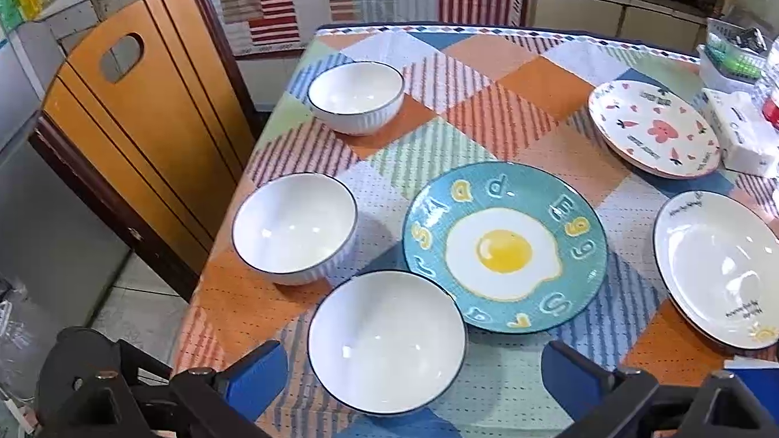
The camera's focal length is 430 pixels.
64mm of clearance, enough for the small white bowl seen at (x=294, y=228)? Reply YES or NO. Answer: NO
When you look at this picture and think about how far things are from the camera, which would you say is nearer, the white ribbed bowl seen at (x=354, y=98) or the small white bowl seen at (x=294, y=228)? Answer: the small white bowl
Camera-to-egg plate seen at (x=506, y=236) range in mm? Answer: around 425mm
